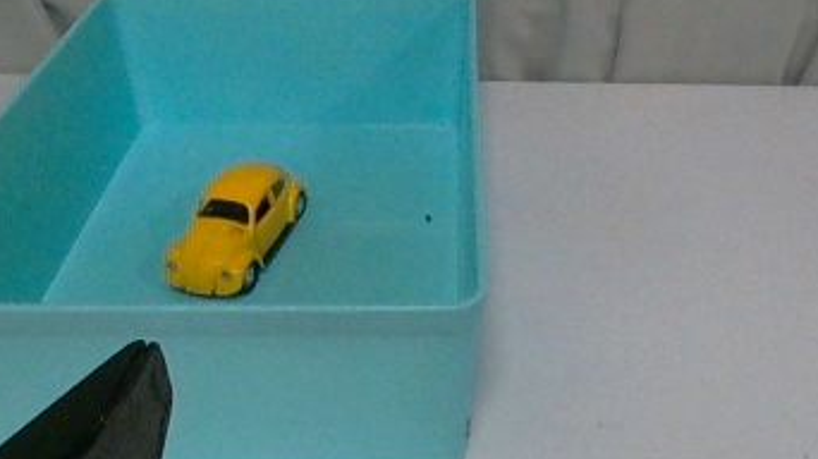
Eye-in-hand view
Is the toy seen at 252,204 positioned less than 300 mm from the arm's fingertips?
no
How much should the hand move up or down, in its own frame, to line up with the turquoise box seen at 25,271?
223 mm down
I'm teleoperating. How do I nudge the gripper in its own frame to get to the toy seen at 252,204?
110 mm left, then 201 mm down, then 332 mm forward
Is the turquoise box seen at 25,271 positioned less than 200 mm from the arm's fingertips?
no
